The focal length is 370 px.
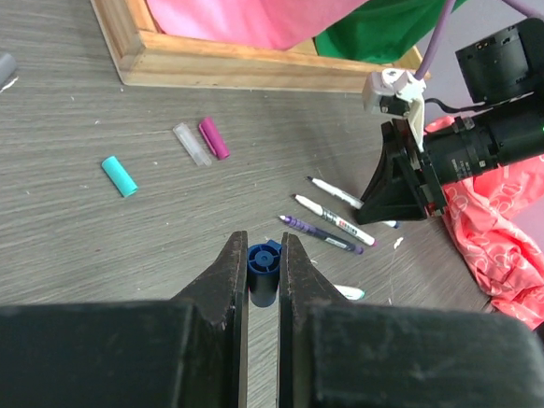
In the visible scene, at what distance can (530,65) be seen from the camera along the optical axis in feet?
1.021

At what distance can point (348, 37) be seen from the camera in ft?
1.789

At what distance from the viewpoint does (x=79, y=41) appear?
299 millimetres

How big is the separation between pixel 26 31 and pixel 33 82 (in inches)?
1.84

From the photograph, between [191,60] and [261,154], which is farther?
[261,154]

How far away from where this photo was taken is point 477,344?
3.3 centimetres

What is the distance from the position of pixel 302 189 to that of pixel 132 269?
209 mm

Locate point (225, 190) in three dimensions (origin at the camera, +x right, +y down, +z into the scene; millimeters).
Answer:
(-43, -12, 339)

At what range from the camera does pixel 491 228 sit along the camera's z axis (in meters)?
0.547

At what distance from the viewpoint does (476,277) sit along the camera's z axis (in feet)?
1.936

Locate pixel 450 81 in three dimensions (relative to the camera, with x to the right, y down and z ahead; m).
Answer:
(0.345, -0.236, 0.704)

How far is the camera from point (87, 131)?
0.902ft

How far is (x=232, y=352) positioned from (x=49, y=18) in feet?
1.084

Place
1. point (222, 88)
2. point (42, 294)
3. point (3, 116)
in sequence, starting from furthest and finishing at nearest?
point (222, 88)
point (3, 116)
point (42, 294)

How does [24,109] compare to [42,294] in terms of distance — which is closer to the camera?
[42,294]

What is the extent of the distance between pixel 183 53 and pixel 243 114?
10.6 centimetres

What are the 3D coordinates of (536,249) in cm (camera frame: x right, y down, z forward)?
(40.7, 7.0, 56.3)

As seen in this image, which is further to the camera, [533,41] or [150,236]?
[533,41]

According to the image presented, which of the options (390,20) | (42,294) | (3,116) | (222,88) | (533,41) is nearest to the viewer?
(42,294)

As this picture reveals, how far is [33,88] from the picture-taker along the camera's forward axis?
260 mm

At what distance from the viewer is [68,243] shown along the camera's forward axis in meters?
0.238

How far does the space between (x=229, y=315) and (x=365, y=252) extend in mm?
386

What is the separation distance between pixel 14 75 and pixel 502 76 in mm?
390
